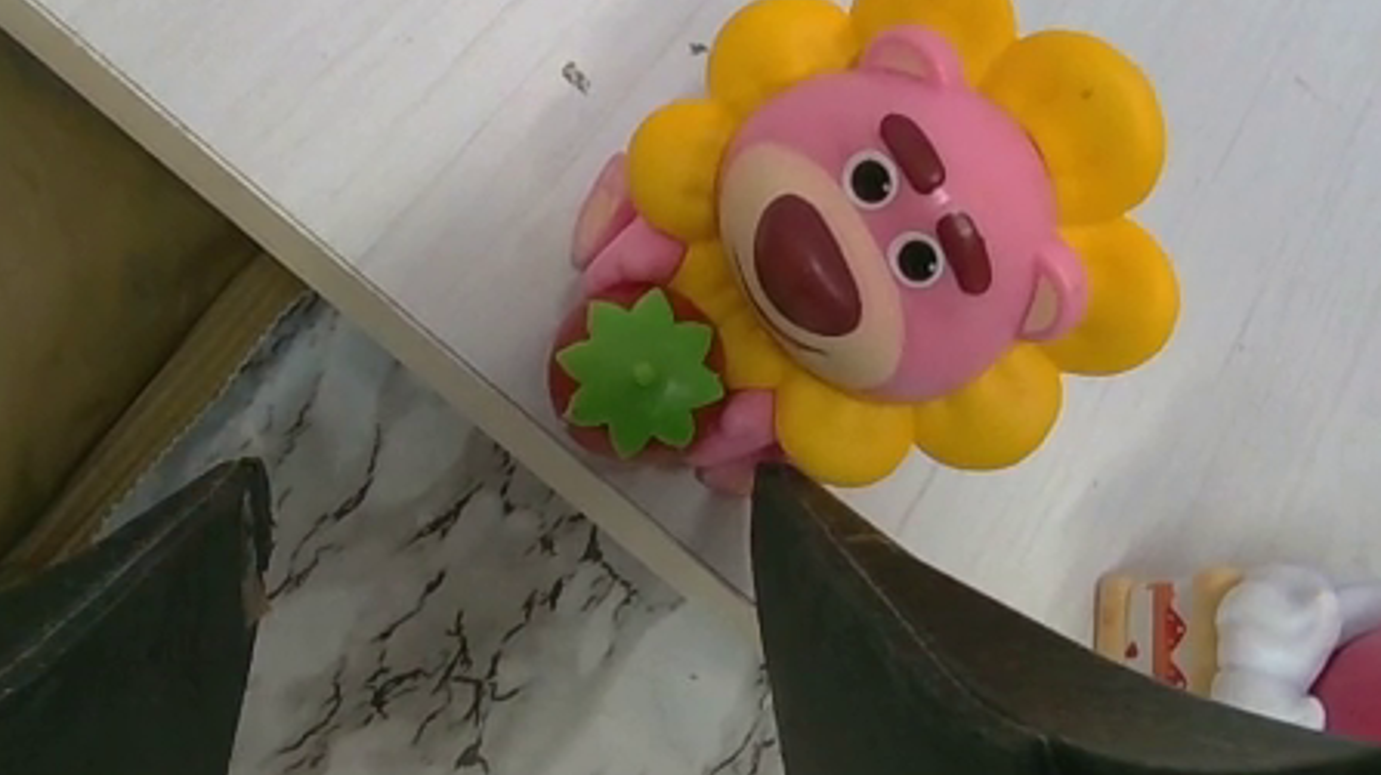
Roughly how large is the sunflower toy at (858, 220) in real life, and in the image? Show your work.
True size ~ 6.6 cm
Edges: (575, 246), (1147, 194)
Size in the image = sqrt((1147 - 575)**2 + (246 - 194)**2) = 574 px
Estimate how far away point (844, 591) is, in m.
0.103
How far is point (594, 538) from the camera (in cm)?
22.2
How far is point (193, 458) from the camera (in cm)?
20.3
